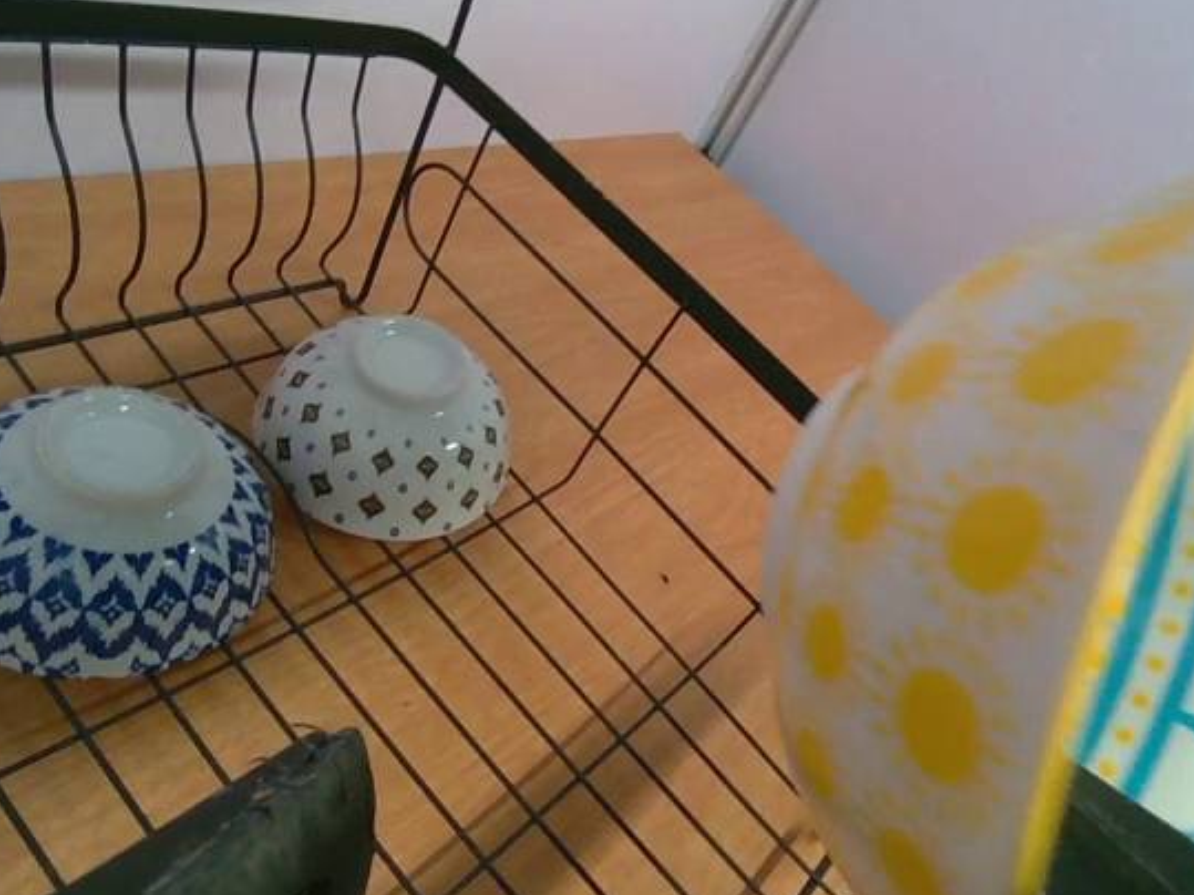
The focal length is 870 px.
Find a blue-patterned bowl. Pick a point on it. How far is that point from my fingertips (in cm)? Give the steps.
Where the fingertips would meet: at (672, 783), depth: about 9.5 cm
Blue-patterned bowl: at (120, 521), depth: about 27.6 cm
Forward = object depth - fingertip depth = 27.6 - 9.5 = 18.1 cm
Right of the fingertips: about -17.5 cm
Down from the fingertips: about -1.9 cm
Total distance = sqrt(forward^2 + right^2 + down^2) = sqrt(18.1^2 + (-17.5)^2 + (-1.9)^2) = 25.2 cm
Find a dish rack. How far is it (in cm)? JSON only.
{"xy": [543, 670], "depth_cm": 39.5}
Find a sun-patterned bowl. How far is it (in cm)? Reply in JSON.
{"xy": [1064, 532], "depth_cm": 7.0}
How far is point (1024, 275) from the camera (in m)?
0.095
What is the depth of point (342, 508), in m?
0.362
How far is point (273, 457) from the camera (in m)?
0.367
